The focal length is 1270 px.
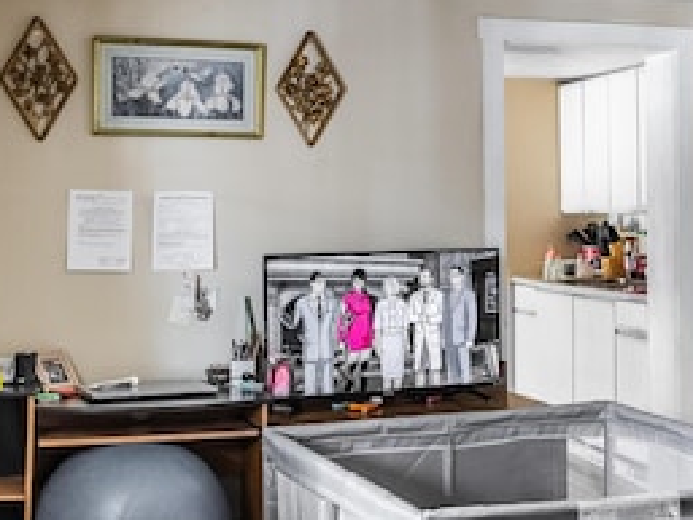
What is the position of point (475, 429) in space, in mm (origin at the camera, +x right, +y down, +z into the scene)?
(440, 575, 4265)

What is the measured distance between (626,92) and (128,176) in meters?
3.32

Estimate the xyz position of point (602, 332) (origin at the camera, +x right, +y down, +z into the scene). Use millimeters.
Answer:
(1378, 392, 6716)

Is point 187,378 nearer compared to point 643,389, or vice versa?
point 187,378

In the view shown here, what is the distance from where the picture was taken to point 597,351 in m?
6.78

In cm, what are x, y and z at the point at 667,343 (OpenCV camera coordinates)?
(136, 35, 525)

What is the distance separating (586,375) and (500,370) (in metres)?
2.19

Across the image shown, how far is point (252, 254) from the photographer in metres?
4.78

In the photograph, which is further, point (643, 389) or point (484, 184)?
point (643, 389)

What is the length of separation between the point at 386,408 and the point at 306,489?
97 centimetres

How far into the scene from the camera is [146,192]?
468cm

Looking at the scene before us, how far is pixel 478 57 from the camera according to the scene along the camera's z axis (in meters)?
5.00

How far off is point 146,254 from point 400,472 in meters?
1.26

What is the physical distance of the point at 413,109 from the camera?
4.94 m

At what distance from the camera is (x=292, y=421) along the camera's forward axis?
451 cm

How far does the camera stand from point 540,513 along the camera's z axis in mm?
2961

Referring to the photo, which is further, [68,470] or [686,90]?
[686,90]

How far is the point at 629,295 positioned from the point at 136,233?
2.80 meters

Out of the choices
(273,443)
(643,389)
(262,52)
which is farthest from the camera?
(643,389)

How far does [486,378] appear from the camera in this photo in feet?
15.8

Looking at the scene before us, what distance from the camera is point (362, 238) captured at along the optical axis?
489cm

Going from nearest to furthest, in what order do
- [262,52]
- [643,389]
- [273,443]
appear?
[273,443]
[262,52]
[643,389]

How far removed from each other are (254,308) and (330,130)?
0.74 m
